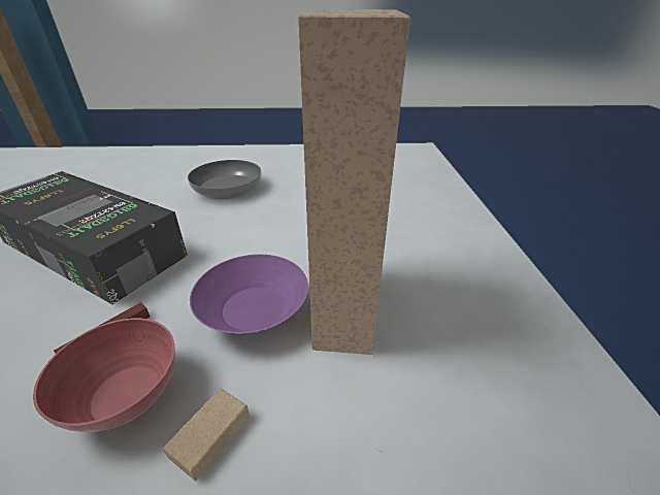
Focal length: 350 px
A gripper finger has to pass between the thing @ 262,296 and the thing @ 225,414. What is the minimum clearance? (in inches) 1.6
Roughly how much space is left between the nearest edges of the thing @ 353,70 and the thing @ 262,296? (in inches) 0.4
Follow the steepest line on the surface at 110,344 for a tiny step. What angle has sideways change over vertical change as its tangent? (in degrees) 28
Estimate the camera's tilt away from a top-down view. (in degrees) 55
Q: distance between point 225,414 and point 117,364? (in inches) 4.3
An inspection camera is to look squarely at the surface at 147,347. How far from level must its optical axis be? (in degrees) 33
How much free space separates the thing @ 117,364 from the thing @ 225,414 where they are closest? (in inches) 1.1
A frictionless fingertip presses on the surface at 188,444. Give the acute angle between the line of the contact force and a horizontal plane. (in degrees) 90
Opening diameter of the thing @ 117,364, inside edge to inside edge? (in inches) 3.4
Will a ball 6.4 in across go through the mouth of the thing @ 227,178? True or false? false
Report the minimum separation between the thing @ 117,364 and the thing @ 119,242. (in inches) 2.9
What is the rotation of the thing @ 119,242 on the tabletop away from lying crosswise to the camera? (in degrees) 30
